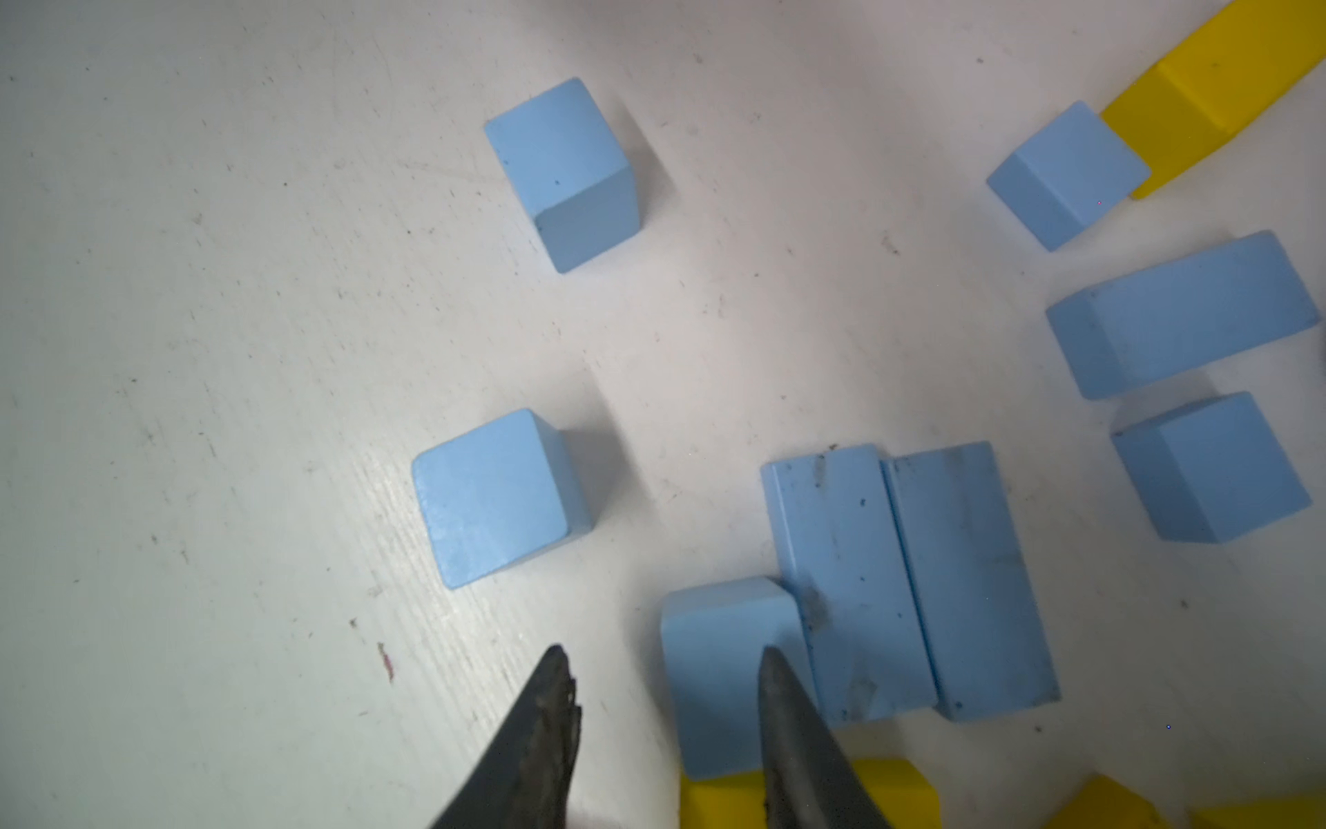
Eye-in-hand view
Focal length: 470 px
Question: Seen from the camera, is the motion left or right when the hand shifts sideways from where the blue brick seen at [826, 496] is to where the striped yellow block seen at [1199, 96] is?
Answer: right

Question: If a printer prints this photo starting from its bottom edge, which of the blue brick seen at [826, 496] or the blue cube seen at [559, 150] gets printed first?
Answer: the blue brick

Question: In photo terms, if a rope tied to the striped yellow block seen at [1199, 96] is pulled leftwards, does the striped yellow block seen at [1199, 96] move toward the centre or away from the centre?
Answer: toward the centre

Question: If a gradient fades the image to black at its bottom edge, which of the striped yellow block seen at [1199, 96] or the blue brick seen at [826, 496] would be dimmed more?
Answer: the blue brick

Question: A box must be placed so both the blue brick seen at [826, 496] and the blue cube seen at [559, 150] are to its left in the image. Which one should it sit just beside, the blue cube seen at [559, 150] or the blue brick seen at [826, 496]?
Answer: the blue brick

